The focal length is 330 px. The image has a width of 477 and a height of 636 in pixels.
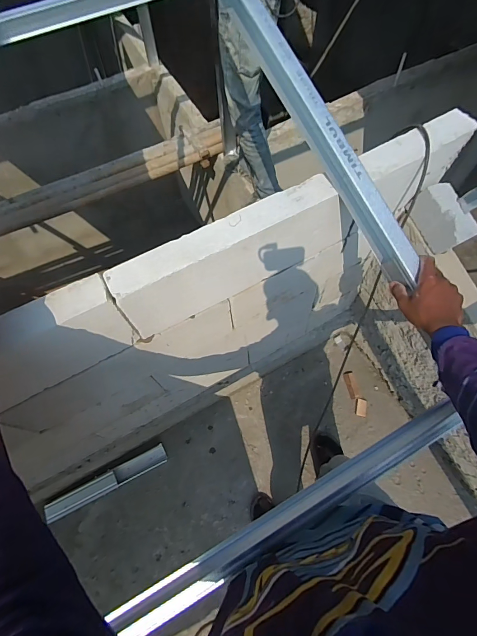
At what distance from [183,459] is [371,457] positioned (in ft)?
3.417

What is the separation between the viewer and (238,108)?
4.448 feet

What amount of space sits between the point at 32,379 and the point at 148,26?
7.826 feet

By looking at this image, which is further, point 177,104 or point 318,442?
point 177,104

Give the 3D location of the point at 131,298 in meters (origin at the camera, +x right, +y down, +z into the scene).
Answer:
(-0.208, -0.037, 0.631)

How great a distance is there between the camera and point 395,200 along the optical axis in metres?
0.891

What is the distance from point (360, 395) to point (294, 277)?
2.683 feet

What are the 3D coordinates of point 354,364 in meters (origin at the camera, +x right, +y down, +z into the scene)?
(0.535, 0.216, 1.502)

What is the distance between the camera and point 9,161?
7.364ft

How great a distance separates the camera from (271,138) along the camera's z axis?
6.800 feet

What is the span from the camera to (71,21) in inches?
24.37

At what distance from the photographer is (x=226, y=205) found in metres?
2.158

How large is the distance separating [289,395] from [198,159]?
1.369 m

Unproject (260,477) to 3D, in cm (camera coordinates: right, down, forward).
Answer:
(9.1, 66.7, 135.9)

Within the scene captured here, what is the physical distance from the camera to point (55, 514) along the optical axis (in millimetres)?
1240

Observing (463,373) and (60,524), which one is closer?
(463,373)

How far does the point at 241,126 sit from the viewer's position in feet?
4.597

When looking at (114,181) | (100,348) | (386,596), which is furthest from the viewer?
(114,181)

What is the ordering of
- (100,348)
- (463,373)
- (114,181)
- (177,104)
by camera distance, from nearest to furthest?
(463,373) → (100,348) → (114,181) → (177,104)

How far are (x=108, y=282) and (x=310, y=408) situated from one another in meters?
1.078

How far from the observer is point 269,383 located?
150.1 cm

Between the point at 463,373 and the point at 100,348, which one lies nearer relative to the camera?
the point at 463,373

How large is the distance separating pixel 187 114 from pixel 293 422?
1975 millimetres
